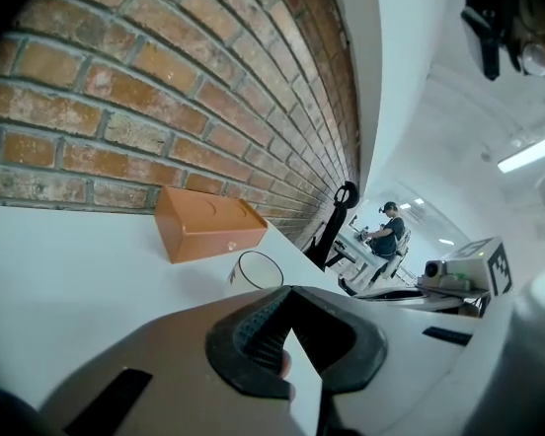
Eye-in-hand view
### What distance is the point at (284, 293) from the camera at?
9.6 centimetres.

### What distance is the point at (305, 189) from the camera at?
79.1 centimetres.

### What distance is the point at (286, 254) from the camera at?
49.7 centimetres.

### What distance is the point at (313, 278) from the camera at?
45.5 centimetres.

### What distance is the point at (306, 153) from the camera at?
56.9 centimetres.

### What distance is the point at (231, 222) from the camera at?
33.4 centimetres.

